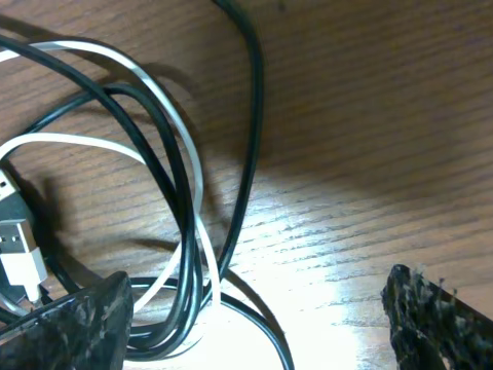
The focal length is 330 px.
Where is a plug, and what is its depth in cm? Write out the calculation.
Position in the image: (22, 258)
Edge pixels: (7, 220), (37, 302)
Size in the image = sqrt((37 - 7)**2 + (302 - 220)**2) = 87 px
True size ~ 3.7 cm
Distance = focal length * true size / size in the image = 330 * 3.7 / 87 = 14.0 cm
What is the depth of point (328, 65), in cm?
12.7
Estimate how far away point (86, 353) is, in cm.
7.3
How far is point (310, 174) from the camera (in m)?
0.135
